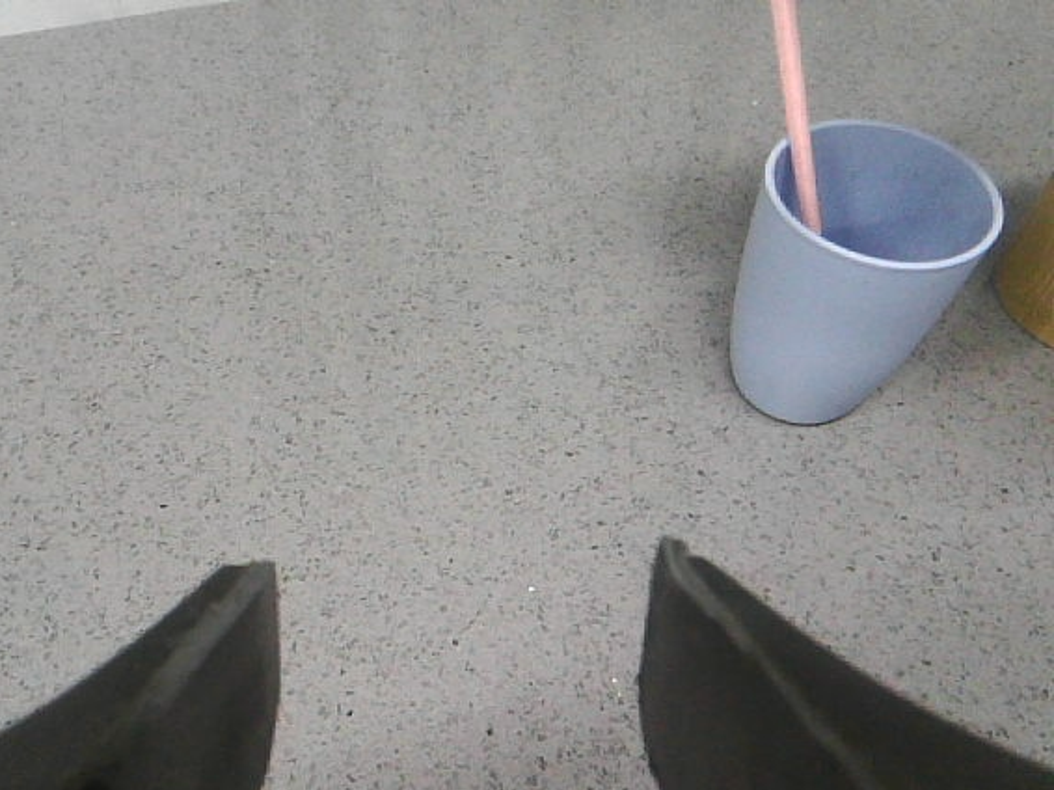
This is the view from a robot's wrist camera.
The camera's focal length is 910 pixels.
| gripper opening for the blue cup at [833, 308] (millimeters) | 75 |
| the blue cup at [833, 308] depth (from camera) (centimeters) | 31.8 |
